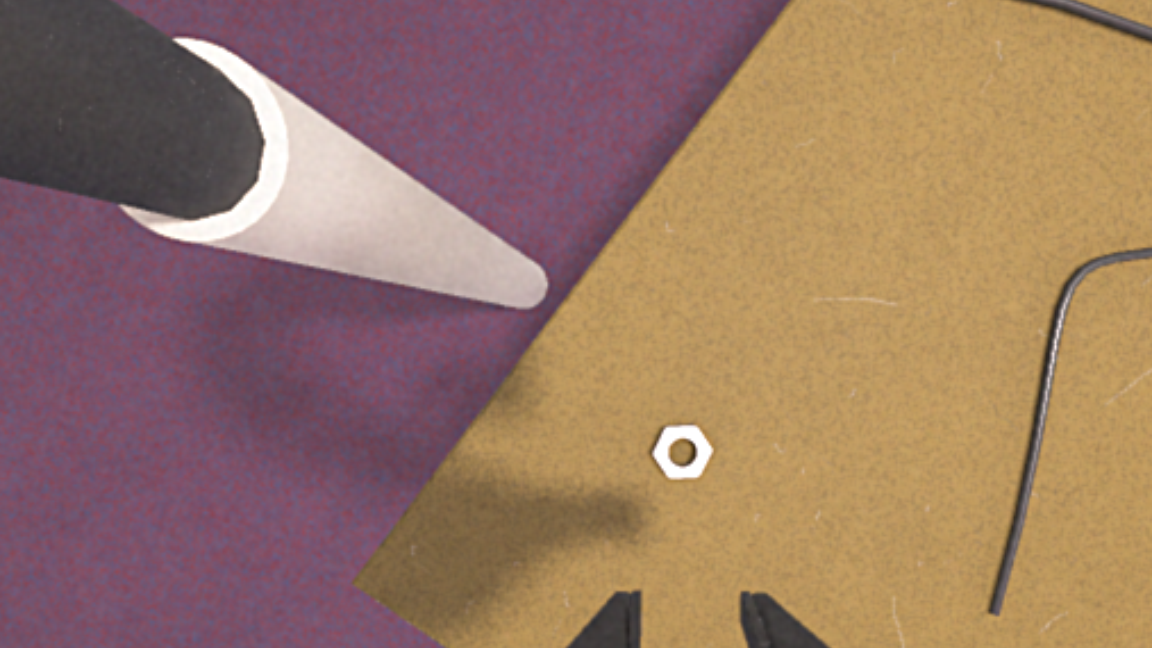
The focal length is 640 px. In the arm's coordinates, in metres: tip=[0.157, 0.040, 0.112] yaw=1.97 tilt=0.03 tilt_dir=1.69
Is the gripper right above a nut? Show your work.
Nut: pixel (689, 464)
Going straight down, the gripper lands at: (660, 460)
Offset right in the picture ≈ 0.016 m
Offset up in the picture ≈ -0.003 m
Picture right, in the arm's axes = (cos(yaw), sin(yaw)) = (cos(1.97), sin(1.97)) = (-0.389, 0.921)
Picture up, in the arm's axes = (-sin(yaw), cos(yaw)) = (-0.921, -0.389)
Move = offset right * picture right + offset up * picture up = 0.016 * (-0.389, 0.921) + (-0.003) * (-0.921, -0.389) = (-0.003, 0.016) m
Goal = tip + move = (0.157, 0.040) + (-0.003, 0.016) = (0.154, 0.056) m
Length of the move = sqrt((-0.003)^2 + 0.016^2) = 0.016 m
Lined up (within 0.02 m)? 0.016 < 0.02, so yes
